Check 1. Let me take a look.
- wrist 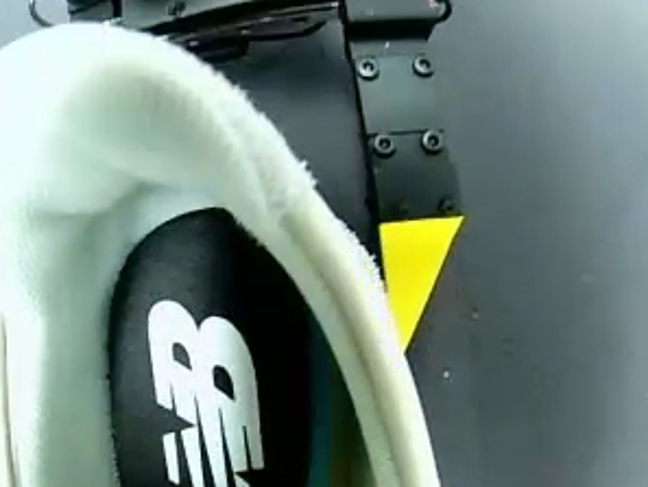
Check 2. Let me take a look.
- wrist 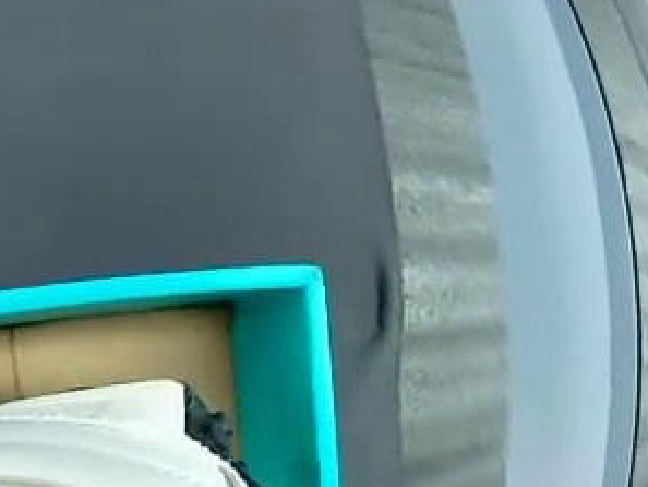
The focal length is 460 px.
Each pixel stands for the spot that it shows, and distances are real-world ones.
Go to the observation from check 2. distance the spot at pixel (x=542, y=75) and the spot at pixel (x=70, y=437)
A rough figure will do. The distance from the spot at pixel (x=542, y=75) to the spot at pixel (x=70, y=437) is 833 mm.
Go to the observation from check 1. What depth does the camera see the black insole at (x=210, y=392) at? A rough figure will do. The black insole at (x=210, y=392) has a depth from the camera of 100 mm.
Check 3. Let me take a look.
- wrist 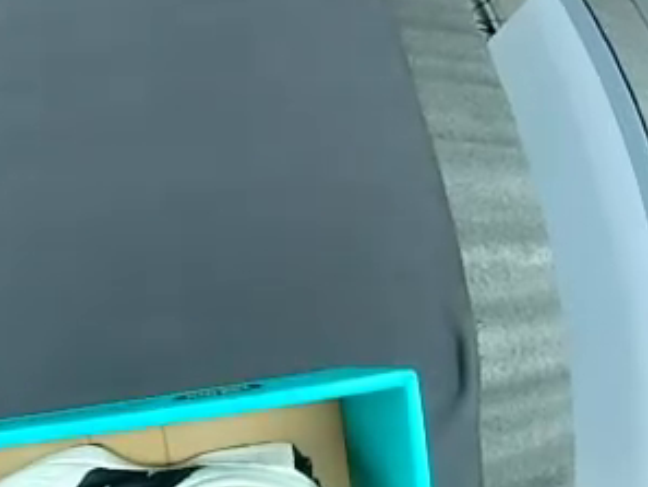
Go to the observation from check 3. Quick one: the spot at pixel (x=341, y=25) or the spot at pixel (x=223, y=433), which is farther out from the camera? Of the spot at pixel (x=223, y=433) and the spot at pixel (x=341, y=25), the one farther from the camera is the spot at pixel (x=341, y=25).
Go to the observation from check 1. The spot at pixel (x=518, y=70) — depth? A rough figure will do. The spot at pixel (x=518, y=70) lies at roughly 178 mm from the camera.
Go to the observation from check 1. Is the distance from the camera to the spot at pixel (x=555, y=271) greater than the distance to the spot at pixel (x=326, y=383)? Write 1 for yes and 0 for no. 1
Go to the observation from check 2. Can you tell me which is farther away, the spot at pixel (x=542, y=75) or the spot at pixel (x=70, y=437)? Comparing the spot at pixel (x=542, y=75) with the spot at pixel (x=70, y=437), the object at greater depth is the spot at pixel (x=542, y=75).
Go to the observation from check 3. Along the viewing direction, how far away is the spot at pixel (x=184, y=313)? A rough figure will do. Along the camera's viewing axis, the spot at pixel (x=184, y=313) is 352 mm out.
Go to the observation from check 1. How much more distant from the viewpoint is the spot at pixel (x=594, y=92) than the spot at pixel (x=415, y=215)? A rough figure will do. The depth of the spot at pixel (x=594, y=92) exceeds that of the spot at pixel (x=415, y=215) by 70 mm.
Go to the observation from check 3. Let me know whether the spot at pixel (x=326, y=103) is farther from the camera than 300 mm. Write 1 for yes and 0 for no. 1
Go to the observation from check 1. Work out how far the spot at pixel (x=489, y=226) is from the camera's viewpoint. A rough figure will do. In camera coordinates, the spot at pixel (x=489, y=226) has a depth of 156 mm.
